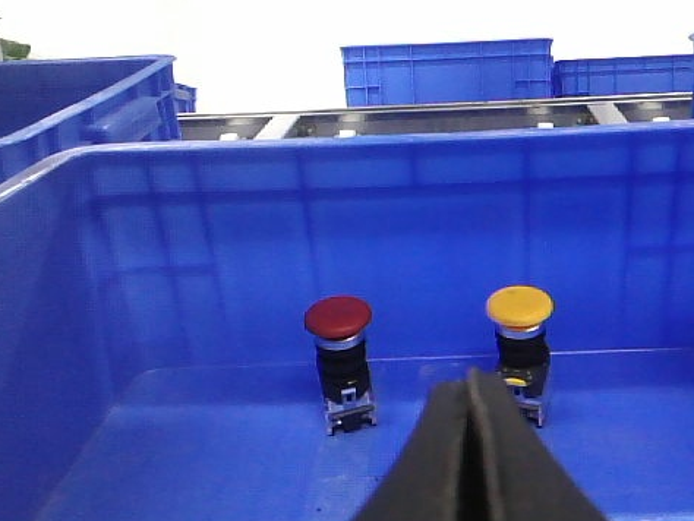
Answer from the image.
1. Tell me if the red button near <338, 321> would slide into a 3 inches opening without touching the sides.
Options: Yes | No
Yes
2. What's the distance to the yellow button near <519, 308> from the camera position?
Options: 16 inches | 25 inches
16 inches
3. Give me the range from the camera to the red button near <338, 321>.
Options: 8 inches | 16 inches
16 inches
